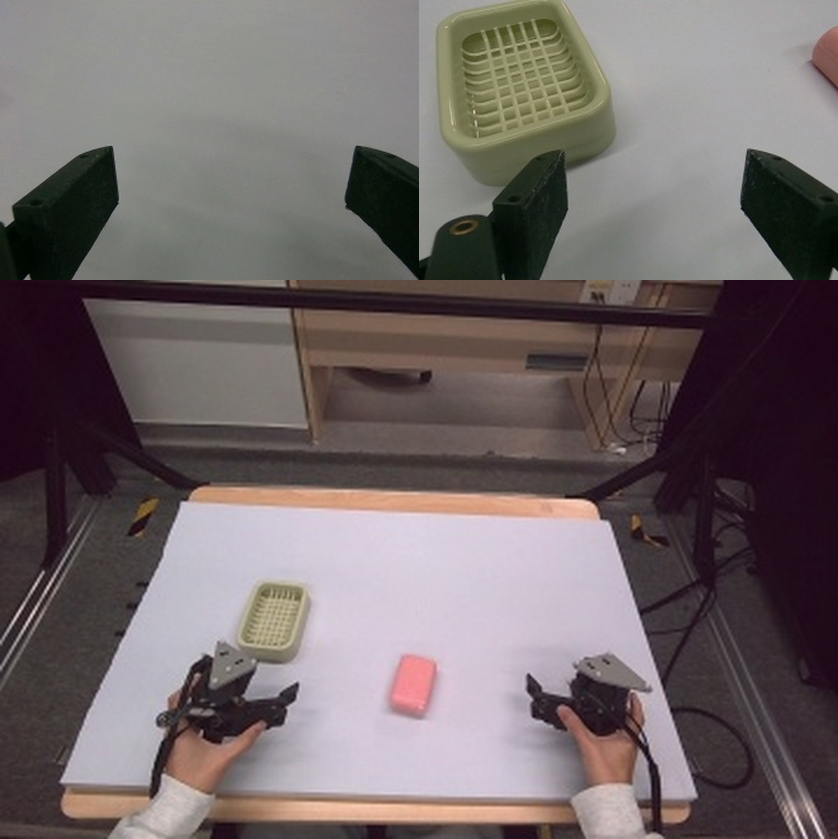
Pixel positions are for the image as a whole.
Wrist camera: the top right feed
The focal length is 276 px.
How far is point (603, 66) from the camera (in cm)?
20.1
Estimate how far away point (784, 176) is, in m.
0.08
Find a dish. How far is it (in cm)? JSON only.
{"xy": [528, 95], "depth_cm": 16.1}
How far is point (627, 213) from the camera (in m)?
0.14
